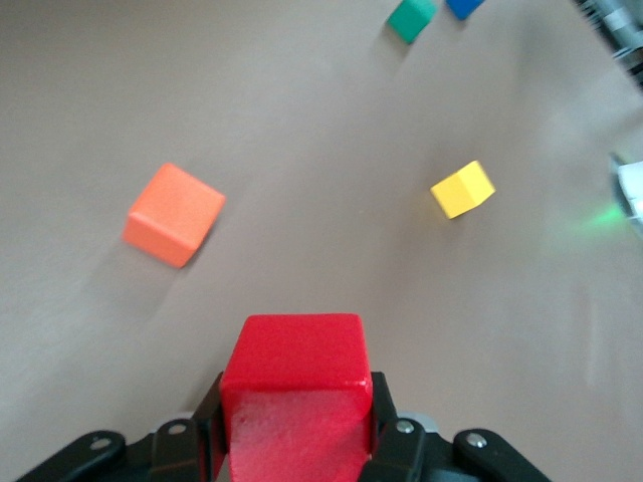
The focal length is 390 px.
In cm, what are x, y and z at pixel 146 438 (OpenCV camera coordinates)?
(-5.5, 6.0, 12.0)

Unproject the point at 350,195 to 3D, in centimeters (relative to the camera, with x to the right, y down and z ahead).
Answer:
(2.9, -5.6, 43.8)

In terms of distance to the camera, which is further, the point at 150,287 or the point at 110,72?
the point at 110,72

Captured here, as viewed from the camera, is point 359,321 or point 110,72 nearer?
point 359,321

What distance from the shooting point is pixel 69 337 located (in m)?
0.257

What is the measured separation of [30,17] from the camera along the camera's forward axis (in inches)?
12.43

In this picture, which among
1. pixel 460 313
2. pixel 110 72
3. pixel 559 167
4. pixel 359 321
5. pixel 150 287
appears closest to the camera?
pixel 359 321

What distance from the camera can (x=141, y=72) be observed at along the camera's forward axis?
0.352m

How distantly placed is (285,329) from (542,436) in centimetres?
46.9

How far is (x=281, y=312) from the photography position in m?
0.346

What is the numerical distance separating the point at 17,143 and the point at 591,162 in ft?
3.356

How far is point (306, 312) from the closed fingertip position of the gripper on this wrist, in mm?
195

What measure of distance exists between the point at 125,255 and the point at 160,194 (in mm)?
58

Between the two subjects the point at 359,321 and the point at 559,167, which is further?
the point at 559,167

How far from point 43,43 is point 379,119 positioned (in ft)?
1.179

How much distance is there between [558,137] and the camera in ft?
2.687

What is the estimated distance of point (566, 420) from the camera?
1.661ft

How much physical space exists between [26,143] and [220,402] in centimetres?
27.0

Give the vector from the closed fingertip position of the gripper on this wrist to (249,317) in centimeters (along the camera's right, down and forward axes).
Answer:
(-2.2, -3.1, 0.2)

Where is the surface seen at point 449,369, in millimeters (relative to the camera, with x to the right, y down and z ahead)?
(138, 137, 428)

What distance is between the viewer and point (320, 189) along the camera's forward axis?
0.418m

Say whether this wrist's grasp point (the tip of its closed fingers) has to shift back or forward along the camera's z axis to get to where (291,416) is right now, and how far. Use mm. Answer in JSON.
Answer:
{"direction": "back", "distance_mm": 37}

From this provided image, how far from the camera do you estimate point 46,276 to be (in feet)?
0.860

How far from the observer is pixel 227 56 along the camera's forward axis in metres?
0.412

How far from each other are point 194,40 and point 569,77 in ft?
3.267

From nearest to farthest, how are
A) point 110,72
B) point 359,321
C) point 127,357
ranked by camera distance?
1. point 359,321
2. point 127,357
3. point 110,72

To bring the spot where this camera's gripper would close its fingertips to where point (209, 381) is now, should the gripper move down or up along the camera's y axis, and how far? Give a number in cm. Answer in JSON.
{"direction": "down", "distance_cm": 4.1}
